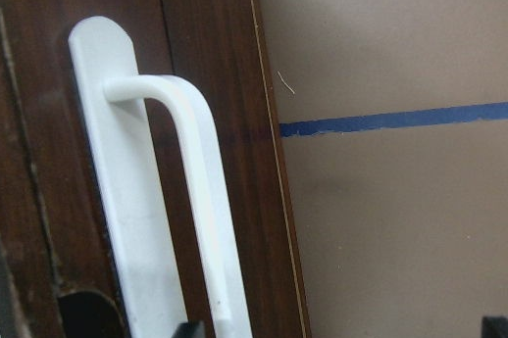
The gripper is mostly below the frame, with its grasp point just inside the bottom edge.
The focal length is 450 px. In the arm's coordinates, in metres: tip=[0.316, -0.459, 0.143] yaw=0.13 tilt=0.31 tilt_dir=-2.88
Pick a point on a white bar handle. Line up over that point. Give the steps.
White bar handle: at (113, 89)
Spot straight below the gripper: (391, 223)
Gap right in the picture ≈ -0.069 m
Gap up in the picture ≈ 0.086 m
Picture right, in the arm's axes = (cos(yaw), sin(yaw)) = (cos(0.13), sin(0.13)) = (0.992, 0.130)
Picture up, in the arm's axes = (-sin(yaw), cos(yaw)) = (-0.130, 0.992)
Move = gap right · picture right + gap up · picture up = -0.069 · (0.992, 0.130) + 0.086 · (-0.130, 0.992) = (-0.080, 0.076) m
Goal = tip + move = (0.316, -0.459) + (-0.080, 0.076) = (0.236, -0.383) m
Distance to move = √((-0.080)² + 0.076²) = 0.110 m
Lined up to begin with (within 0.02 m)? 0.110 ≥ 0.02, so no
